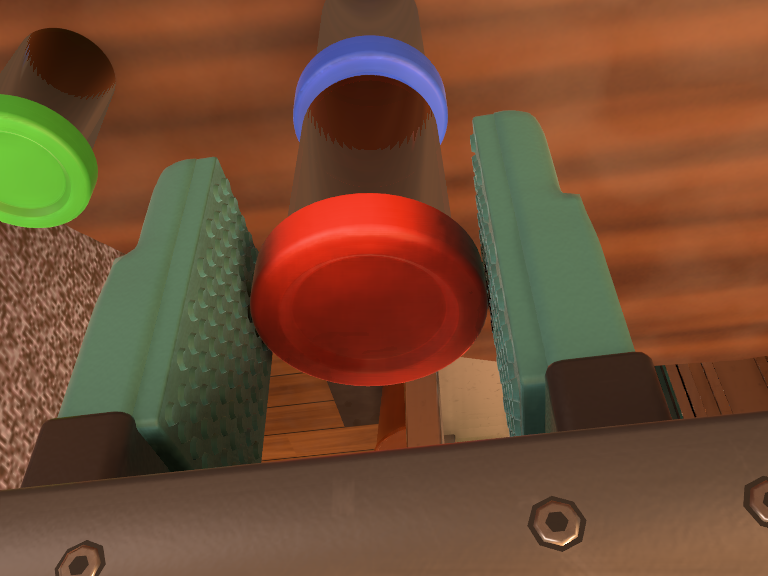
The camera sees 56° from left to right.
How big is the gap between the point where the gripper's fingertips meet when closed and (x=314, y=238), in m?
0.02

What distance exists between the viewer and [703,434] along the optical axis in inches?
2.53

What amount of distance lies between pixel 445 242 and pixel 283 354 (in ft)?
0.12

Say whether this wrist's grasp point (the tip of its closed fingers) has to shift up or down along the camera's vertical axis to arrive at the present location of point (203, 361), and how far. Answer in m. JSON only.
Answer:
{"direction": "down", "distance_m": 0.023}

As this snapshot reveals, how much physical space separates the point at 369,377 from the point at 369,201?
3.7 cm

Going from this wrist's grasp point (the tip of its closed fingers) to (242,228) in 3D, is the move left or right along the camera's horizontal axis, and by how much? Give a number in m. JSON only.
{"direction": "left", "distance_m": 0.021}

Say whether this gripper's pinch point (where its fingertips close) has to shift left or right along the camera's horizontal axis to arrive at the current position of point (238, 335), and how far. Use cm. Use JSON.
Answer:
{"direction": "left", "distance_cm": 2.0}

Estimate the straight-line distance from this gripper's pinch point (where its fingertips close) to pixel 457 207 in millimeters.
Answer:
155

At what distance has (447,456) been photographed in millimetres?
67

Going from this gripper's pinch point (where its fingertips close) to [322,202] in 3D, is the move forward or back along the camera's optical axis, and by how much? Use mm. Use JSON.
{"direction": "back", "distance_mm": 17}

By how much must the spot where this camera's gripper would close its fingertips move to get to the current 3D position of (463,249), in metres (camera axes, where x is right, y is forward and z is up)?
(0.016, -0.017, -0.006)

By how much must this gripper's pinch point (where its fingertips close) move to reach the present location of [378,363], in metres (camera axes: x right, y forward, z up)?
(0.003, 0.002, -0.027)

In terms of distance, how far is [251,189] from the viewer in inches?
10.73

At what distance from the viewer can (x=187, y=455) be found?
0.09m

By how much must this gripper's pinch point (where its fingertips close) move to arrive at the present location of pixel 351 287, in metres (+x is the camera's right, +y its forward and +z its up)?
(-0.002, -0.012, -0.012)

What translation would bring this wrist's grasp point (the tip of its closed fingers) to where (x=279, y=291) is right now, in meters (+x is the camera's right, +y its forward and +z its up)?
(-0.013, -0.014, -0.013)

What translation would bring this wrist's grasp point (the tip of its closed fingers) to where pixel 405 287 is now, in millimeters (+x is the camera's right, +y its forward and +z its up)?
(7, -12, -12)

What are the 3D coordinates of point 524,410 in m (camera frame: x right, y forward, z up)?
(0.016, 0.084, -0.014)

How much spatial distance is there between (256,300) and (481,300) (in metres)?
0.04

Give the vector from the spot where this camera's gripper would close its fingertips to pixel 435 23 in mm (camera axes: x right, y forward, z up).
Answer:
(20, 94, 71)
